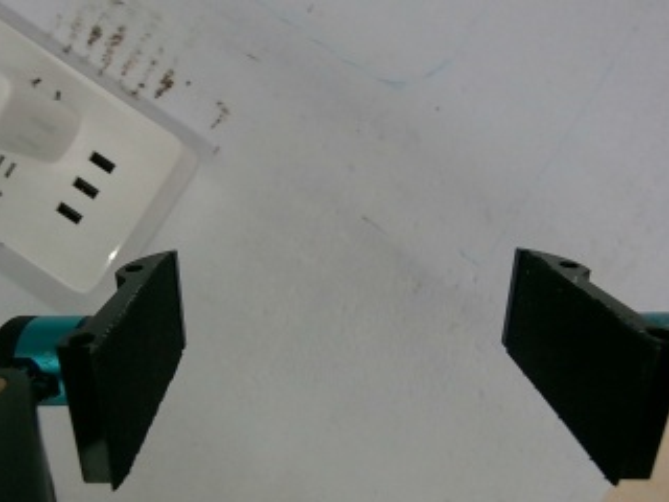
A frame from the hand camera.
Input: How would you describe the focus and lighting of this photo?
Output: The photo is slightly soft and grainy, with dim, fairly even lighting.
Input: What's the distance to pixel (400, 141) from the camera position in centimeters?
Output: approx. 23.5 cm
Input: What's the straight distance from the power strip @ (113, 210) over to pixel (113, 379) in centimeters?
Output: approx. 14.8 cm
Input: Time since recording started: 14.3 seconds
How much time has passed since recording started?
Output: 14.3 seconds have passed since recording started.
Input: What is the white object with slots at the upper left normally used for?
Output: It is normally used for supplying electrical power to devices plugged into it.
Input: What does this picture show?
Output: Two black gripper fingers are spread open over a marked, pale surface, with part of a white power strip at the upper left.
